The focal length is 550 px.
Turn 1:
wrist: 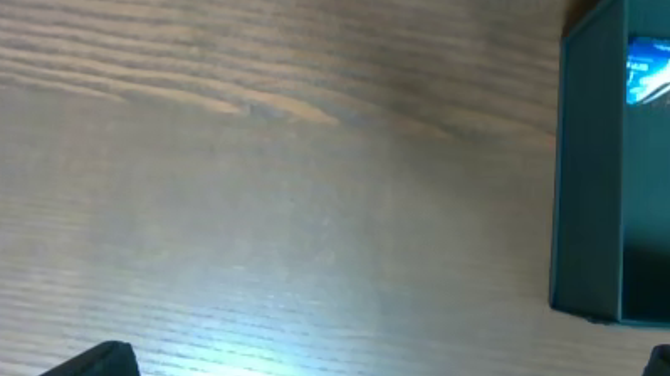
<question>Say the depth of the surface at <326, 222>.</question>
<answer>roughly 34.7 centimetres</answer>
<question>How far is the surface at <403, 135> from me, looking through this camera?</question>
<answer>roughly 35.2 centimetres</answer>
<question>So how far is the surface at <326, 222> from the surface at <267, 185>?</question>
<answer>roughly 4.4 centimetres</answer>
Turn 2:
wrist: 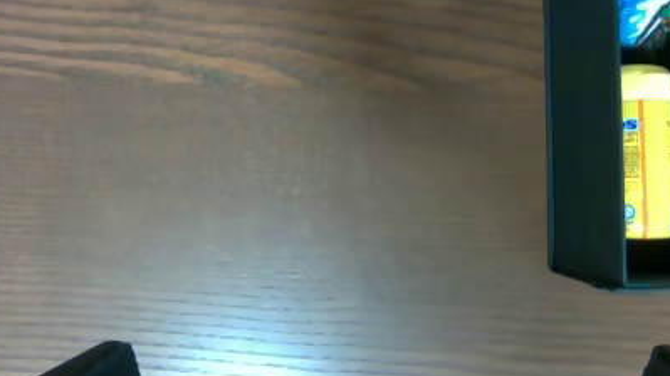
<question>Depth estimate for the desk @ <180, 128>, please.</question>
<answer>roughly 33.0 centimetres</answer>
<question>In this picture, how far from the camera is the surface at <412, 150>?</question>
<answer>roughly 32.9 centimetres</answer>
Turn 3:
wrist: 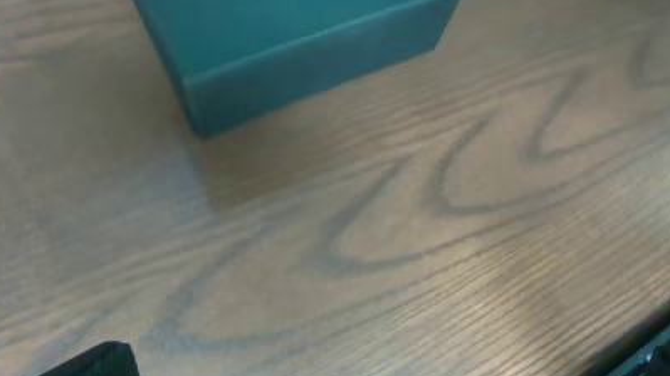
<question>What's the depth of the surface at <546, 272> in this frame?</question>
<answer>roughly 40.2 centimetres</answer>
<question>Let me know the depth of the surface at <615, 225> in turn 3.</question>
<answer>roughly 42.1 centimetres</answer>
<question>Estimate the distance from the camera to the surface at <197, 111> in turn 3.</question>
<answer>roughly 35.6 centimetres</answer>
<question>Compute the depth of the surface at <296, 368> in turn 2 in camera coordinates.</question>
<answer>roughly 32.5 centimetres</answer>
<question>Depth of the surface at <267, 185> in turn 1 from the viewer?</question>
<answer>roughly 35.0 centimetres</answer>
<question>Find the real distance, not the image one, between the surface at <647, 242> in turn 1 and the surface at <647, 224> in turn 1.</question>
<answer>roughly 1.2 centimetres</answer>
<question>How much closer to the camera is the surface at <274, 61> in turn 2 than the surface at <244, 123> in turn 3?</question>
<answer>7.7 centimetres</answer>
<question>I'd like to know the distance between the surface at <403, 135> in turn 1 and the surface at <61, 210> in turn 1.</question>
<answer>roughly 21.8 centimetres</answer>
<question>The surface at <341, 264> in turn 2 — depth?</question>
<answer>roughly 32.7 centimetres</answer>
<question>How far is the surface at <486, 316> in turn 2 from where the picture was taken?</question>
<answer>roughly 32.5 centimetres</answer>
